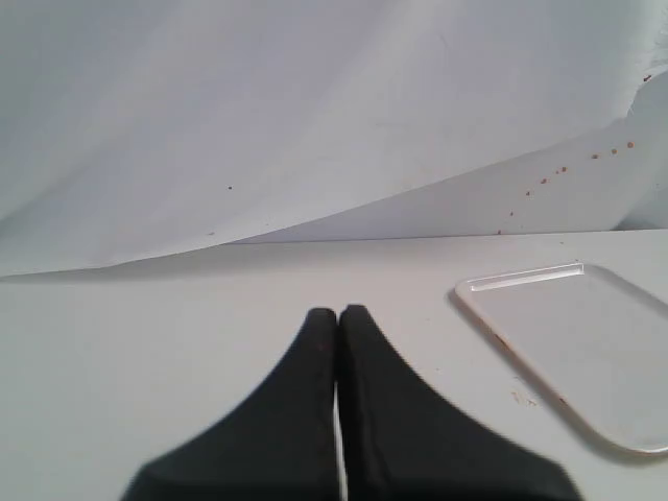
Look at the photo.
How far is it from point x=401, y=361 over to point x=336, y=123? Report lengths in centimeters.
52.6

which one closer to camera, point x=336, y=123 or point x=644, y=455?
point x=644, y=455

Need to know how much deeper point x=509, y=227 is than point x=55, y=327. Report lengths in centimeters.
19.2

